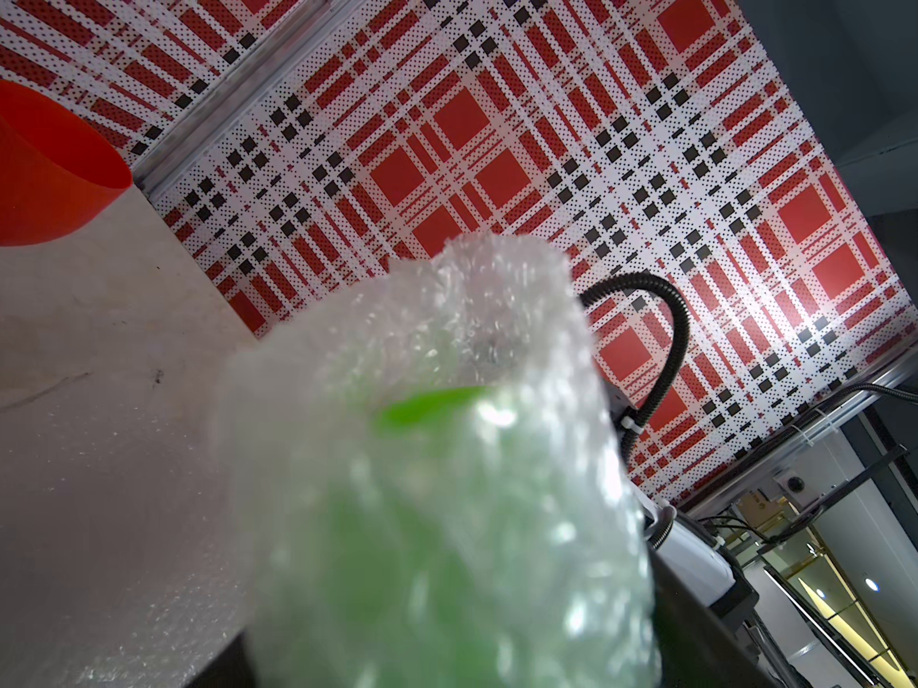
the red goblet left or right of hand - Left
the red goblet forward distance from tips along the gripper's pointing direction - 211 millimeters
